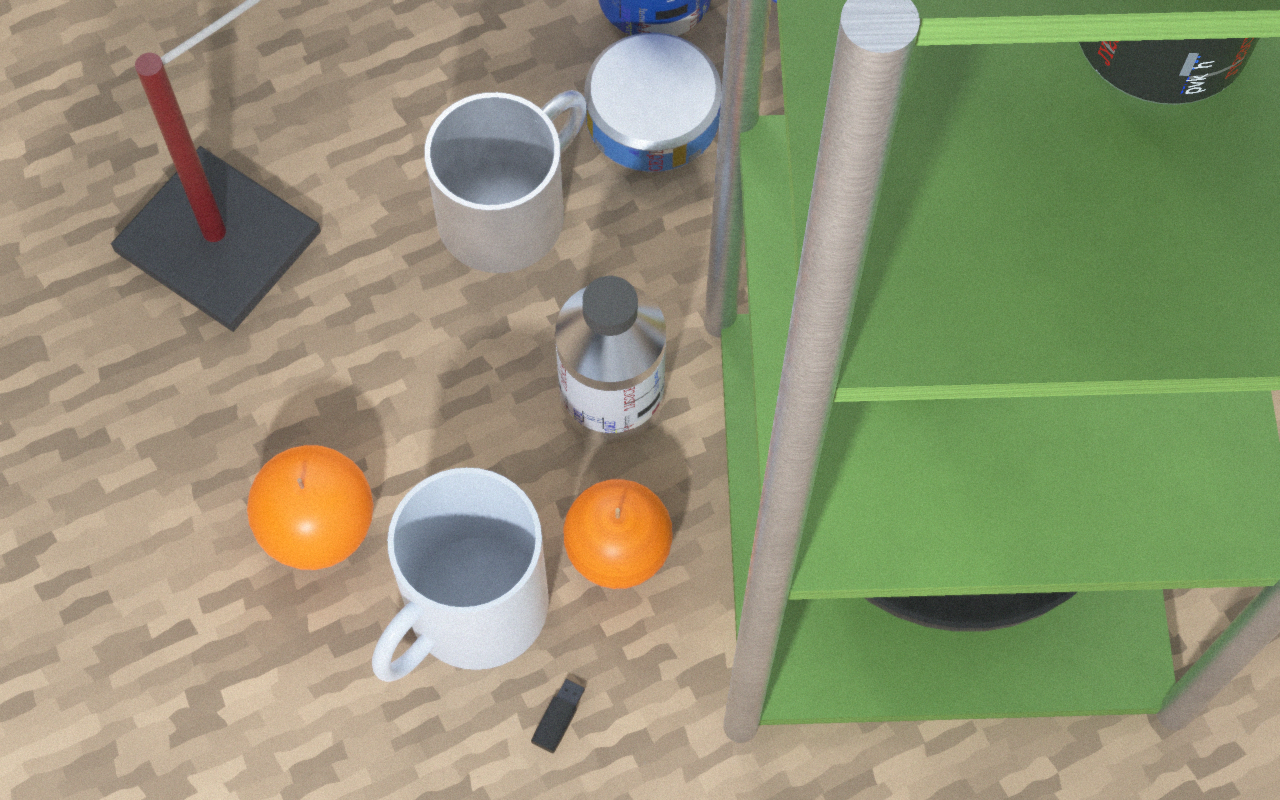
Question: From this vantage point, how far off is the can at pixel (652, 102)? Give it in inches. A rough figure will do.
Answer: Around 50 inches.

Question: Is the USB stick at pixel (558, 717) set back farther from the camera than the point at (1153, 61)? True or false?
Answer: True.

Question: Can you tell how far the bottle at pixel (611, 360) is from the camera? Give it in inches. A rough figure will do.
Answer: Around 44 inches.

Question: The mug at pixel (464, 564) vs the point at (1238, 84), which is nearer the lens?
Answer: The point at (1238, 84).

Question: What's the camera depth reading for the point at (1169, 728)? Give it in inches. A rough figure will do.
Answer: Around 45 inches.

